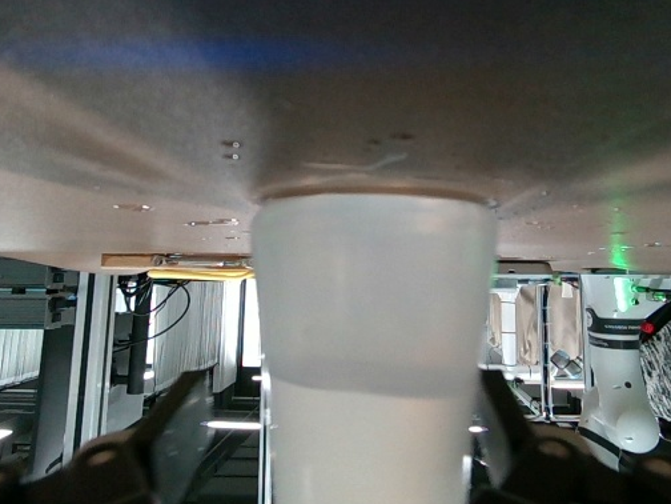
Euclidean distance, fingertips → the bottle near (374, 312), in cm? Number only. 6.0
